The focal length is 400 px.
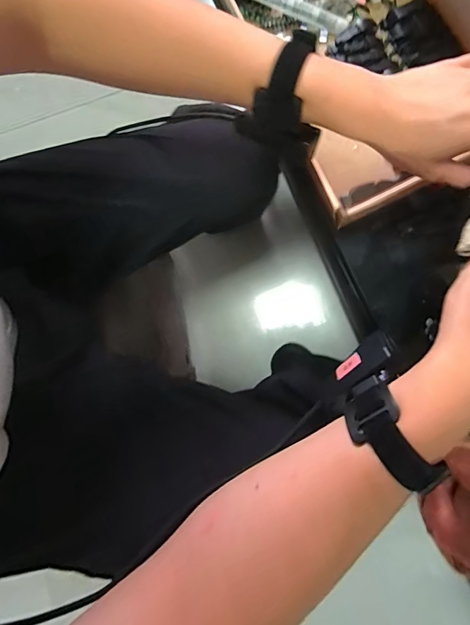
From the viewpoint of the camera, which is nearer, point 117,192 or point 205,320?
point 117,192

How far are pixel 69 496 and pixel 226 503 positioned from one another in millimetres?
158

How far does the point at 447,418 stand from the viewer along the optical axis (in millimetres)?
252

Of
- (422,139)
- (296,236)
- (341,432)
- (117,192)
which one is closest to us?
(422,139)

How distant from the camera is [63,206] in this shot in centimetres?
43.0

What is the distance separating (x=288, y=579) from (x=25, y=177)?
1.351ft

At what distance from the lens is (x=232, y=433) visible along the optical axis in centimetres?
43.8

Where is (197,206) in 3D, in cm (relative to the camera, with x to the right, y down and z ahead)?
(-3.7, -12.2, 44.4)

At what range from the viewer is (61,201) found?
0.430m

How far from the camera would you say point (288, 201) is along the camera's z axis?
911 millimetres

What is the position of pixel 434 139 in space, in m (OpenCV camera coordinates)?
(0.143, -0.123, 0.247)

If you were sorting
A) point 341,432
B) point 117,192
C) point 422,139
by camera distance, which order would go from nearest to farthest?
point 422,139
point 341,432
point 117,192

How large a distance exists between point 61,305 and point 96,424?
12.8 cm

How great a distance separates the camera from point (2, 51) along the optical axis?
0.265 meters

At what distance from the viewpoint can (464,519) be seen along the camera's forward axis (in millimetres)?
400

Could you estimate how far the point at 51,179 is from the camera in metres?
0.433

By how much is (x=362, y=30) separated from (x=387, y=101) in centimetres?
30.7

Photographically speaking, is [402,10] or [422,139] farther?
[402,10]

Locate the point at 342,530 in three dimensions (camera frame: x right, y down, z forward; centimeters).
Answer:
(7.1, 12.4, 28.1)

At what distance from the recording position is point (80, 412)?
0.455 meters

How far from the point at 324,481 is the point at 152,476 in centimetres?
18.9

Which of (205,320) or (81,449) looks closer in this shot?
(81,449)

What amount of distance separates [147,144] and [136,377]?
24.0 cm
